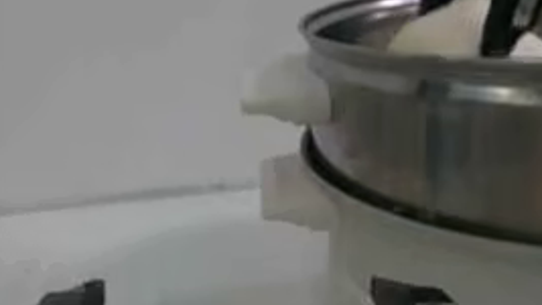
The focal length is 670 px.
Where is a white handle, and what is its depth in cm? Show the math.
Pixel: (287, 92)
Endpoints: (244, 89), (327, 89)
Span in pixels = 327 - 244 = 83 px
Real span ~ 4.5 cm
Distance from the camera = focal length * real span / span in pixels = 670 * 4.5 / 83 = 36.3 cm
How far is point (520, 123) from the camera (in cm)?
25.0
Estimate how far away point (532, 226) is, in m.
0.260
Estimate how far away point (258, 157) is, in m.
0.730
